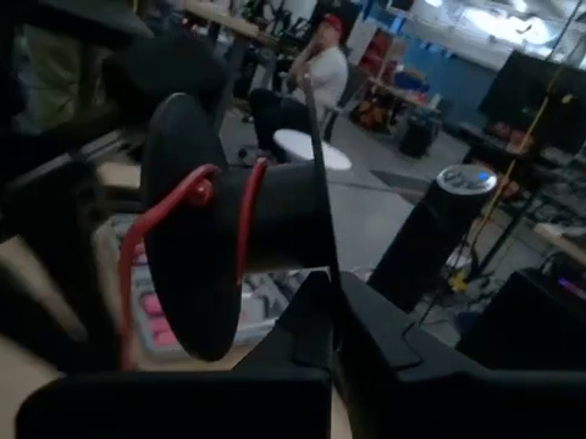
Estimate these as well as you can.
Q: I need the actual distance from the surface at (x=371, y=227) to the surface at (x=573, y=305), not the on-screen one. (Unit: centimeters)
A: 155.0 cm
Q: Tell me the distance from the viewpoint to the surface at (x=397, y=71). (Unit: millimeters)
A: 5253 mm
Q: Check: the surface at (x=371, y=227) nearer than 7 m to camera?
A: yep
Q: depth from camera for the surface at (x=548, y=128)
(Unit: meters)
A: 2.147 m
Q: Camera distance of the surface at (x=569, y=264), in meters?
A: 2.094 m
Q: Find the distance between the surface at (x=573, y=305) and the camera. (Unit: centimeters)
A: 171.7 cm
